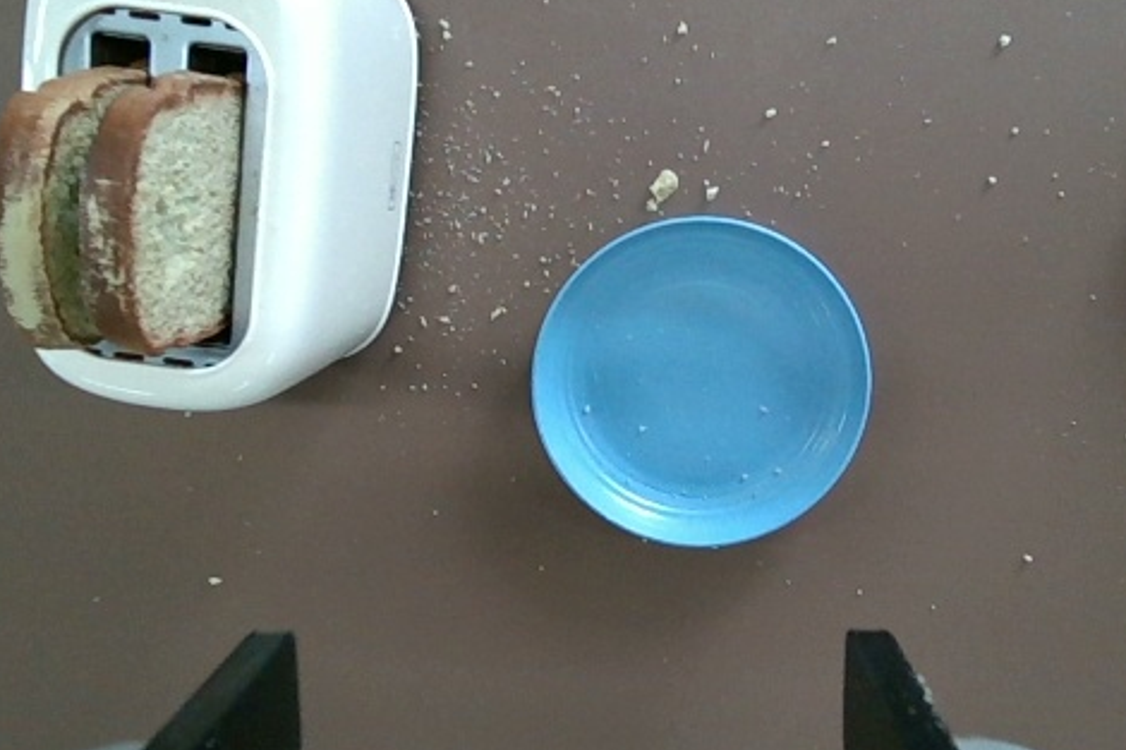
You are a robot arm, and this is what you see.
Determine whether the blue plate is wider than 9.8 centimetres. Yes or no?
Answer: Yes
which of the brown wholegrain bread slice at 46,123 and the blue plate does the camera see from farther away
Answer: The blue plate
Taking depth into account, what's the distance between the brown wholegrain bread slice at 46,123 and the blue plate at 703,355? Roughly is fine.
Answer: 35 centimetres
